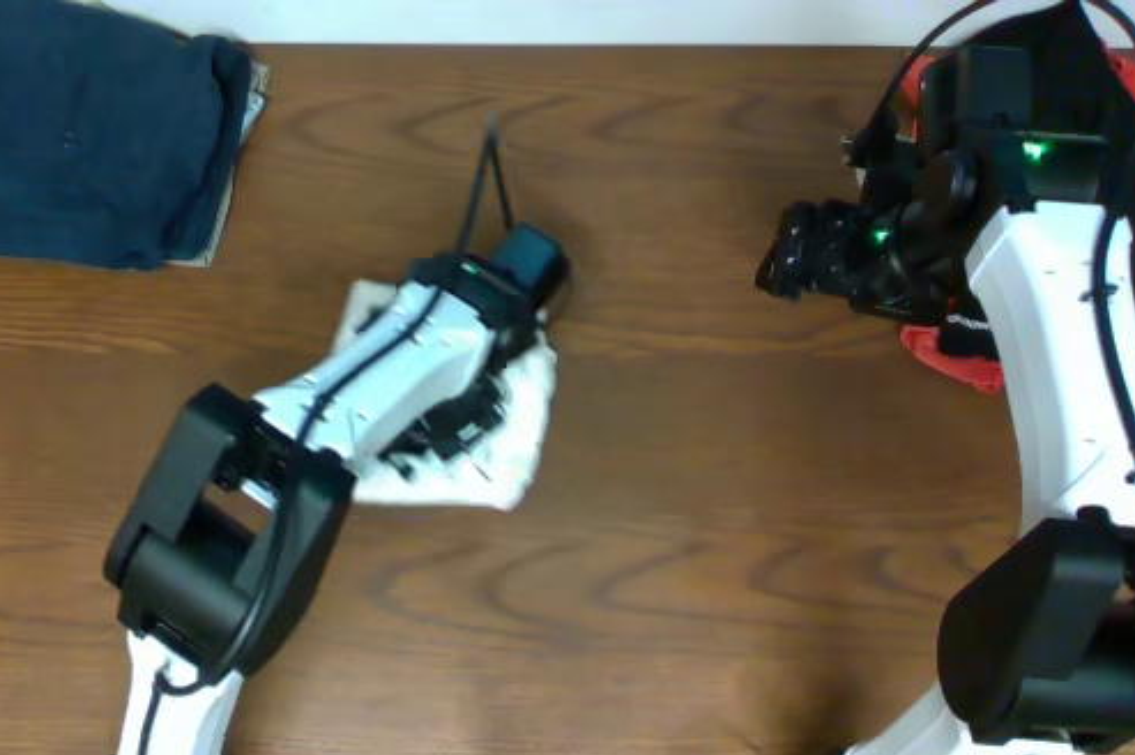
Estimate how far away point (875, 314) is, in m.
0.736
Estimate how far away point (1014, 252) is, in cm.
52.0
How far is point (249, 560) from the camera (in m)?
0.499
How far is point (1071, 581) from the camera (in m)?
0.428
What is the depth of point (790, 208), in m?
0.735
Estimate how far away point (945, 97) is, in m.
0.630
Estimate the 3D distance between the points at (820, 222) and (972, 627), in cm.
32.0
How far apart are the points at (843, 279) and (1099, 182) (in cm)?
19.3
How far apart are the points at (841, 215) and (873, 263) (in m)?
0.048
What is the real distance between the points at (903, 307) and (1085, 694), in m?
0.323
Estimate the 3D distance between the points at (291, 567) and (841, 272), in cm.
44.2
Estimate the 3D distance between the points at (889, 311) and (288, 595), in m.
0.470
